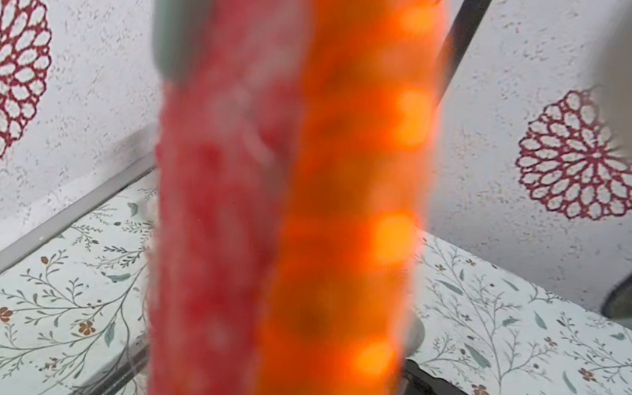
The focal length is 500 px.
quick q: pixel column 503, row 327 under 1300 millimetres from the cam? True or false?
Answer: True
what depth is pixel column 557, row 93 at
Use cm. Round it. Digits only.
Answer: 76
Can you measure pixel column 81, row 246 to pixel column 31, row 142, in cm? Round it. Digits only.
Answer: 11
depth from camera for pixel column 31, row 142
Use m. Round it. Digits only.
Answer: 0.44
